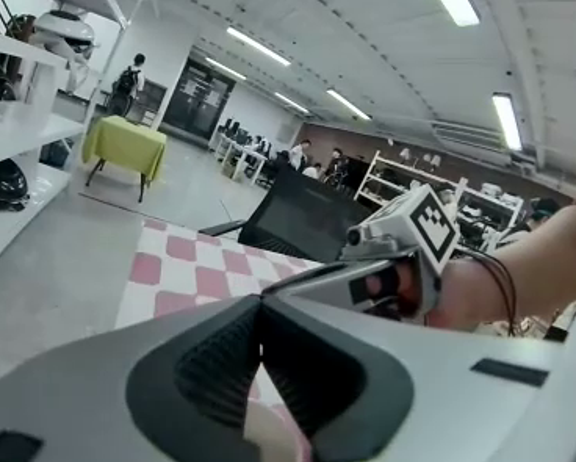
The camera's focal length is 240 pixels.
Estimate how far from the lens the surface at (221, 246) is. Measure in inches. 22.0 inches
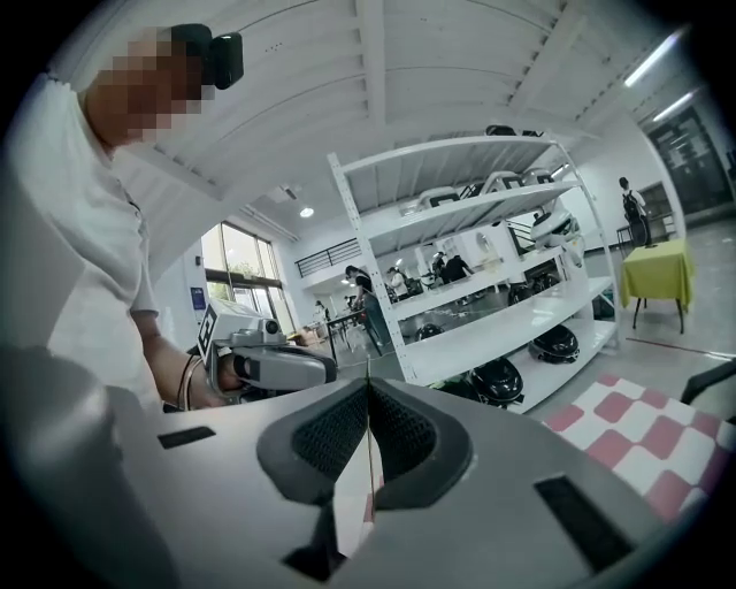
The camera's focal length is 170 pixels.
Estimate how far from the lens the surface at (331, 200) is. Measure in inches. 233.1 inches
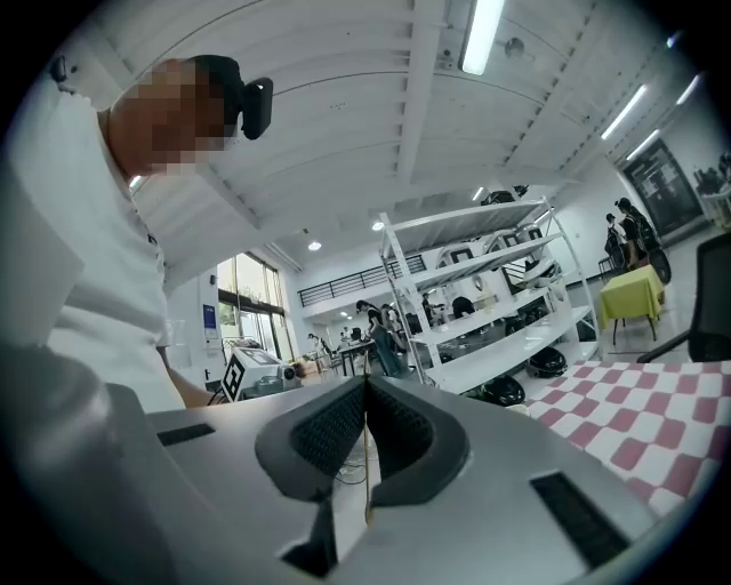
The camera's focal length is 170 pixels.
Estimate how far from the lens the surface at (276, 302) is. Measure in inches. 238.9 inches
